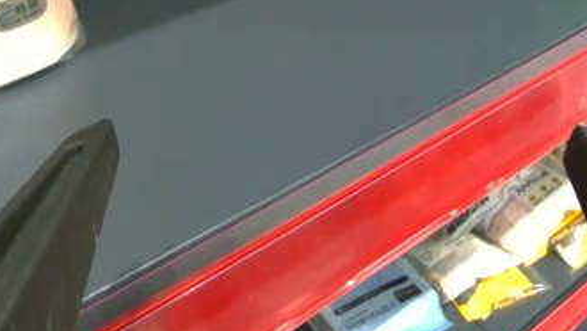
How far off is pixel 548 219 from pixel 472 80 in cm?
48.7

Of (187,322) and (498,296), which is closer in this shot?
(187,322)

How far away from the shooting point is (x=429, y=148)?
0.250 metres

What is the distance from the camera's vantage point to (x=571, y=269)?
0.708 meters

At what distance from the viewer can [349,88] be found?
0.267 meters

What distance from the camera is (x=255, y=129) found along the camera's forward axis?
248 mm

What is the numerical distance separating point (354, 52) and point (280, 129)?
6.7 cm

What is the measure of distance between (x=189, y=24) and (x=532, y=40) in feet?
0.578

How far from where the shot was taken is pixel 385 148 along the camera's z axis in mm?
240

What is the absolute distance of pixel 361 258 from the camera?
24.0 cm

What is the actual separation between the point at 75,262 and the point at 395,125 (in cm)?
16.6

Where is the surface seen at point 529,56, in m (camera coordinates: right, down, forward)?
(0.113, -0.052, 0.282)

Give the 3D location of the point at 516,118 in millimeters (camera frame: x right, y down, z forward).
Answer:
(106, -22, 279)

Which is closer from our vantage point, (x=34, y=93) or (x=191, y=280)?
(x=191, y=280)

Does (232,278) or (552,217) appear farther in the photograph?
(552,217)

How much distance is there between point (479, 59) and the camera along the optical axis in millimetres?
281

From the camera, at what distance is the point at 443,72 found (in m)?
0.274
